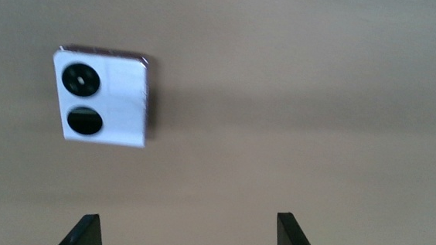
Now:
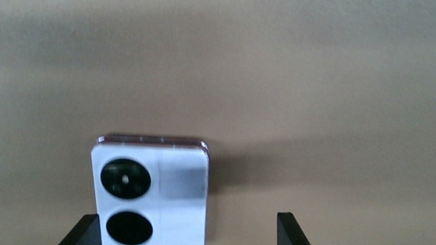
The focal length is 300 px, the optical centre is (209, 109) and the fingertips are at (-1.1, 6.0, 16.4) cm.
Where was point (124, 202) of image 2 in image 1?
[80, 98]
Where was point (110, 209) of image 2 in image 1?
[70, 104]
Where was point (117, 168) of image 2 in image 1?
[74, 71]
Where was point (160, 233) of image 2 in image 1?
[108, 126]
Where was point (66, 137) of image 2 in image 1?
[34, 45]
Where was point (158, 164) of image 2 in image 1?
[106, 70]
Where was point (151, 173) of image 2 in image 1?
[100, 77]
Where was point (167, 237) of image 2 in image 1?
[114, 130]
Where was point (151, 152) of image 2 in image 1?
[101, 60]
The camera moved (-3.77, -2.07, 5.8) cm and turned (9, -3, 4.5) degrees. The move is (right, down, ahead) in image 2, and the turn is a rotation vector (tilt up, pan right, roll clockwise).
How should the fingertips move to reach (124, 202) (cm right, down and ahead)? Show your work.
Same point in image 1: (80, 98)
Lens distortion: small
Without the rotation = (80, 98) rotated by (-9, 3, -4.5) degrees = (99, 154)
Disparity in y = 154 - 202 = -48 px
Pixels from centre = 154 - 109 = 45 px
Depth = (focal length × move down - pixels from centre × move ahead) / disparity = (300 × (-2.07) - 45 × 5.8) / (-48) = (-621 - 261) / (-48) = -882 / (-48) = 18.4 cm
Right of the camera = (x - centre x) × depth / focal length = (124 - 209) × 18.4 / 300 = -5.2 cm
Down from the camera = (y - centre y) × depth / focal length = (202 - 109) × 18.4 / 300 = 5.7 cm
From the fingertips = (right, down, depth) - fingertips = (-5.2, 5.7, 18.4) - (-1.1, 6.0, 16.4) = (-4.1, -0.3, 2.0) cm
Would the fingertips close on that exact spot? no
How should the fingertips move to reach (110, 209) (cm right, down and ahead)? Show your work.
Same point in image 1: (70, 104)
Lens distortion: small
Without the rotation = (70, 104) rotated by (-9, 3, -4.5) degrees = (89, 161)
Disparity in y = 161 - 209 = -48 px
Pixels from centre = 161 - 109 = 52 px
Depth = (focal length × move down - pixels from centre × move ahead) / disparity = (300 × (-2.07) - 52 × 5.8) / (-48) = (-621 - 301.6) / (-48) = -922.6 / (-48) = 19.2 cm
Right of the camera = (x - centre x) × depth / focal length = (110 - 209) × 19.2 / 300 = -6.3 cm
Down from the camera = (y - centre y) × depth / focal length = (209 - 109) × 19.2 / 300 = 6.4 cm
From the fingertips = (right, down, depth) - fingertips = (-6.3, 6.4, 19.2) - (-1.1, 6.0, 16.4) = (-5.2, 0.4, 2.8) cm
Would the fingertips close on that exact spot? no
